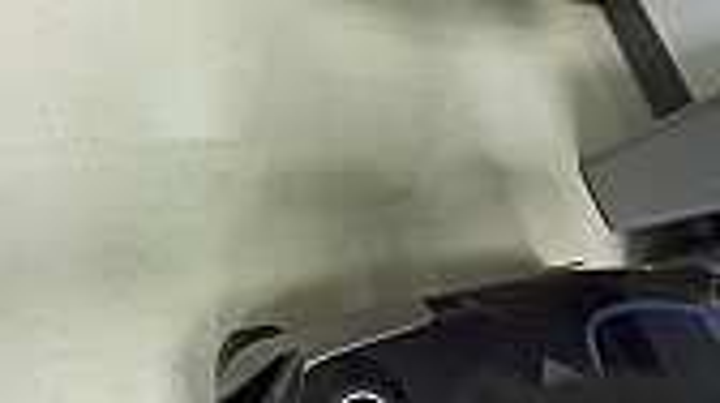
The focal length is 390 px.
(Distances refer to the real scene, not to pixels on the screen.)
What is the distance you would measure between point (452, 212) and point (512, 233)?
15.8cm

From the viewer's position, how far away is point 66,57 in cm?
56.3

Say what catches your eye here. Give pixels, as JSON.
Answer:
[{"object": "thin blue curve", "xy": [653, 306]}]

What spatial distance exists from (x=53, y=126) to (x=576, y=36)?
140.1cm

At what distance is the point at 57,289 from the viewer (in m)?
0.472

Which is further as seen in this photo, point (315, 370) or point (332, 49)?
point (332, 49)

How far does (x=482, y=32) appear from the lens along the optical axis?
1030 mm

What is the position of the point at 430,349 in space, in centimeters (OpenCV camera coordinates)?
(6.1, 12.7, 33.3)

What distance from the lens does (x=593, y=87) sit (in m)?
1.192

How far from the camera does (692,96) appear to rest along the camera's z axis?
1.194m

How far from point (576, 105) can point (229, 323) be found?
3.553ft

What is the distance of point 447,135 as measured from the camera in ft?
2.761

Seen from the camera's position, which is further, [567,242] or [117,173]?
[567,242]

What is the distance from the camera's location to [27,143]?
1.665ft

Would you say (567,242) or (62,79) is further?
(567,242)

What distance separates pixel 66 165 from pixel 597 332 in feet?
2.325

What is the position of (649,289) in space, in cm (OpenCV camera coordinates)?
(36.0, 11.1, 48.4)

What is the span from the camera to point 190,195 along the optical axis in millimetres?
570
